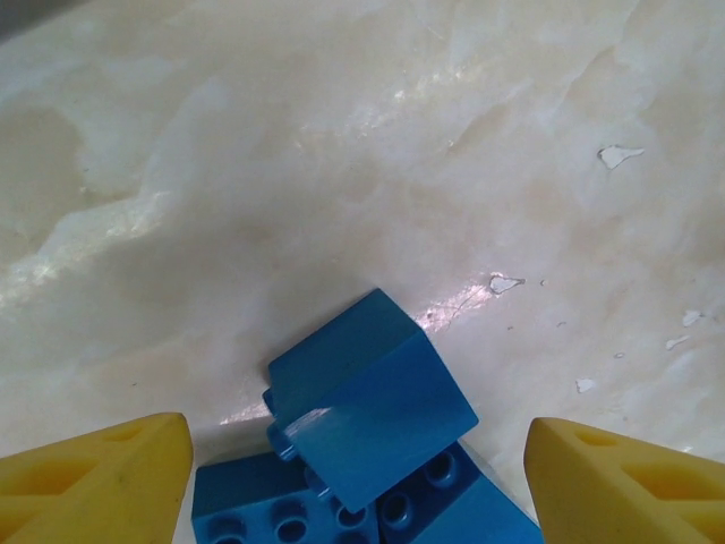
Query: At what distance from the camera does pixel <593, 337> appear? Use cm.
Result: About 15.2 centimetres from the camera.
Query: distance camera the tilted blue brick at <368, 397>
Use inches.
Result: Its depth is about 3.9 inches.
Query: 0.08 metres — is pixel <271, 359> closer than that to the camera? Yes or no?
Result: No
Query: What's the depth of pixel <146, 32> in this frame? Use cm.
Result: That's 9.7 centimetres.
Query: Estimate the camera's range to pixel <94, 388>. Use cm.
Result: I'd estimate 11.4 centimetres.
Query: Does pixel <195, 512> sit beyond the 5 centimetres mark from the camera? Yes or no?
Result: Yes
